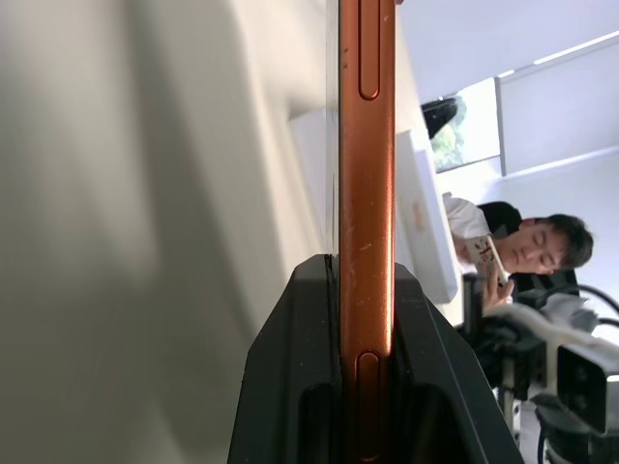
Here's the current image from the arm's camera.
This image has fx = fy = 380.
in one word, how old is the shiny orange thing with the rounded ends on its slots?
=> unknown
Of the phone at (366, 145) and the spot at (522, 243), which one is farther from the camera? Reply in plain English.
=> the spot at (522, 243)
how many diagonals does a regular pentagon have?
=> a regular pentagon has five diagonals.
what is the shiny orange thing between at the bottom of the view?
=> it's between the two black gripper fingers.
What depth would a depth sensor at the camera report for the spot at pixel (506, 362)? Reply in plain English.
=> Somewhere near 25.0cm.
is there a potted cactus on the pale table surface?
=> no, there isn't one
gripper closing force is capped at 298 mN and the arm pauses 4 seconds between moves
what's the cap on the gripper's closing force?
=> 298 mN
